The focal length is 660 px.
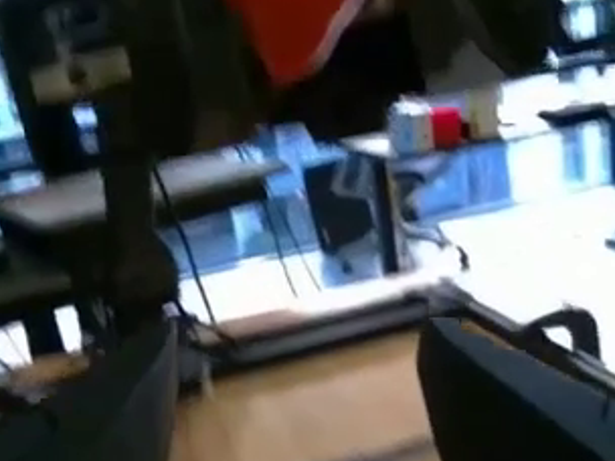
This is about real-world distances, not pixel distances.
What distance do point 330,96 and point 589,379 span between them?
0.504m

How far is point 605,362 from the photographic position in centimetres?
61.6

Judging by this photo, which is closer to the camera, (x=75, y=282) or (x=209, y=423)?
(x=209, y=423)

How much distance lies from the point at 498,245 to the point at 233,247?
1448 mm

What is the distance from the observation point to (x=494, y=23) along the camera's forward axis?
15.7 centimetres

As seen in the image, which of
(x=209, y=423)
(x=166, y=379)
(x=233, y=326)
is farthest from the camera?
(x=233, y=326)

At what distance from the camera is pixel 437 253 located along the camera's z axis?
3.540 meters

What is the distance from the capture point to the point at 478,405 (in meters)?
0.087

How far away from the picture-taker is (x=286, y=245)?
3.720 meters

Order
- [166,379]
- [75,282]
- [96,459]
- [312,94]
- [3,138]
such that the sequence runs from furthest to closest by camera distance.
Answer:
[3,138]
[75,282]
[312,94]
[166,379]
[96,459]

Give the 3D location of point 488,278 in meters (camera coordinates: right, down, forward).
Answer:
(0.856, 0.226, 3.225)

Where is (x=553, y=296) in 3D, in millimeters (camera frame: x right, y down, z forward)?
(1043, 281, 2908)

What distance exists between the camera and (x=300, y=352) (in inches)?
28.60

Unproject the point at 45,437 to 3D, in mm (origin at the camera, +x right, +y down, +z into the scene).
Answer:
(-26, 21, 63)

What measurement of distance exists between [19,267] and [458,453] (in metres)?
1.001

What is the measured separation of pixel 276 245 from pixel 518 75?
3582mm

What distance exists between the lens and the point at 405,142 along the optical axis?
7.794ft

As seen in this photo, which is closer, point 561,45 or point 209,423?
point 561,45

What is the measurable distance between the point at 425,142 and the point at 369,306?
1.632 m

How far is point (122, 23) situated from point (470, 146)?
2.348 m

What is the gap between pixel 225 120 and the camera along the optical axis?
0.529 feet

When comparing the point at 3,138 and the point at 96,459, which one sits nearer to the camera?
the point at 96,459

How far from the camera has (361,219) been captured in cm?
349.2
